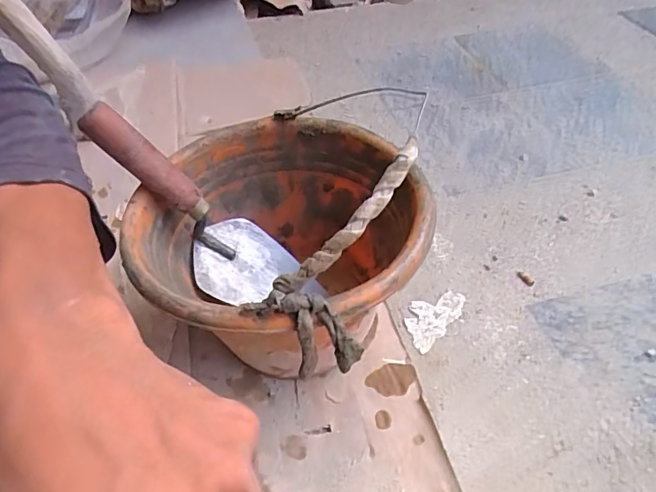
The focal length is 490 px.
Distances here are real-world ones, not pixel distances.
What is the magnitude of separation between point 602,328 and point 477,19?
1.111 metres

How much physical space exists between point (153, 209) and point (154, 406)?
308 millimetres

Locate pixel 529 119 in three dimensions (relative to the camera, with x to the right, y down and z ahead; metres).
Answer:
(0.452, -0.284, 1.098)

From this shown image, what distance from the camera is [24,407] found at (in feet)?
0.490

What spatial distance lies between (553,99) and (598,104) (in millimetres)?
107

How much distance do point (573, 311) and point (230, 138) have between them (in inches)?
22.15

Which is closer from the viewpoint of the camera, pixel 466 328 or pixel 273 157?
pixel 273 157

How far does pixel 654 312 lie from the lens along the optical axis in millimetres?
729

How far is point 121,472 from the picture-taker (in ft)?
0.479

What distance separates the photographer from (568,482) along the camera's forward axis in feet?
1.856

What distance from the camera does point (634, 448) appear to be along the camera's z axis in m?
0.587

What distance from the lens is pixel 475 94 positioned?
118.9 cm

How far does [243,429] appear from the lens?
17.3 cm

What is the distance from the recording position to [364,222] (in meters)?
0.309

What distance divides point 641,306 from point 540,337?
0.577ft

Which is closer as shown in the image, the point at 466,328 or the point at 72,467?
the point at 72,467

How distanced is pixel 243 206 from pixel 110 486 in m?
0.400

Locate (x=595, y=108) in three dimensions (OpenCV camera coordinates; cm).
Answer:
(63.6, -32.7, 116.4)

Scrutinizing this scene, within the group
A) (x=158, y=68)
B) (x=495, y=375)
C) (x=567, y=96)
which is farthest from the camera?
(x=567, y=96)

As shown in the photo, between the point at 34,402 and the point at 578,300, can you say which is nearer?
the point at 34,402

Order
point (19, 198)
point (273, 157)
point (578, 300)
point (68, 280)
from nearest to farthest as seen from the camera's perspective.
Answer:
point (68, 280)
point (19, 198)
point (273, 157)
point (578, 300)

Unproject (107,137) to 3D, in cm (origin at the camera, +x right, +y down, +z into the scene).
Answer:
(-18.2, -8.9, 40.2)

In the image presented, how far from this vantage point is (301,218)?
0.543 meters
